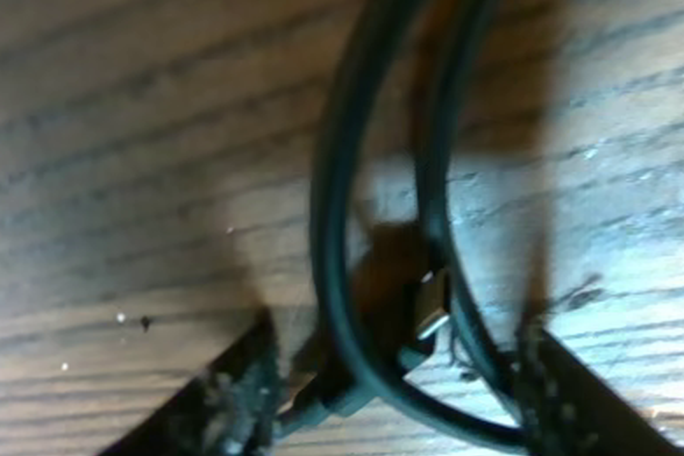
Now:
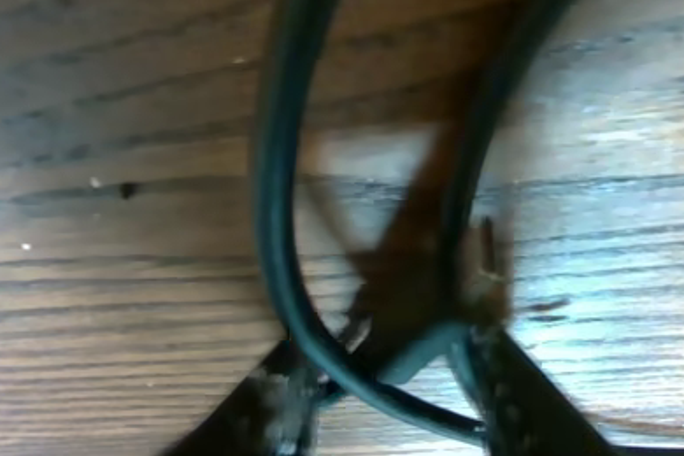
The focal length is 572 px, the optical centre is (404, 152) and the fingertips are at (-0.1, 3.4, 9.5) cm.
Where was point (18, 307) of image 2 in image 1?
[57, 414]
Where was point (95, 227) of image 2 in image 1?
[121, 349]
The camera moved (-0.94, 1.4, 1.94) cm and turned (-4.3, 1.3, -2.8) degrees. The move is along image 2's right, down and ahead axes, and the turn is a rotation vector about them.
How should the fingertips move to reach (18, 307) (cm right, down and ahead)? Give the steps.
In image 1: (57, 414)
Lens distortion: small
With the camera's turn undone = (57, 414) rotated by (4.3, -1.3, 2.8) degrees = (38, 350)
Shift in y = 350 - 307 = 43 px
Pixels from centre = 350 - 152 = 198 px
Depth = (focal length * move down - pixels from centre * move ahead) / shift = (572 * 1.4 - 198 * 1.94) / 43 = (800.8 - 384.12) / 43 = 416.68 / 43 = 9.7 cm
Right of the camera = (x - centre x) * depth / focal length = (18 - 404) * 9.7 / 572 = -6.5 cm
Down from the camera = (y - centre y) * depth / focal length = (307 - 152) * 9.7 / 572 = 2.6 cm
From the fingertips = (right, down, depth) - fingertips = (-6.5, 2.6, 9.7) - (-0.1, 3.4, 9.5) = (-6.4, -0.8, 0.2) cm
Would closing now pinch that exact spot? no
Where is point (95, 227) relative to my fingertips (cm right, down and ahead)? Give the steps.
In image 1: (121, 349)
Lens distortion: small
With the camera's turn undone = (121, 349) rotated by (4.3, -1.3, 2.8) degrees = (103, 290)
Shift in y = 290 - 227 = 63 px
Pixels from centre = 290 - 152 = 138 px
Depth = (focal length * move down - pixels from centre * move ahead) / shift = (572 * 1.4 - 138 * 1.94) / 63 = (800.8 - 267.72) / 63 = 533.08 / 63 = 8.5 cm
Right of the camera = (x - centre x) * depth / focal length = (95 - 404) * 8.5 / 572 = -4.6 cm
Down from the camera = (y - centre y) * depth / focal length = (227 - 152) * 8.5 / 572 = 1.1 cm
From the fingertips = (right, down, depth) - fingertips = (-4.6, 1.1, 8.5) - (-0.1, 3.4, 9.5) = (-4.5, -2.3, -1.0) cm
Would closing now pinch that exact spot? no
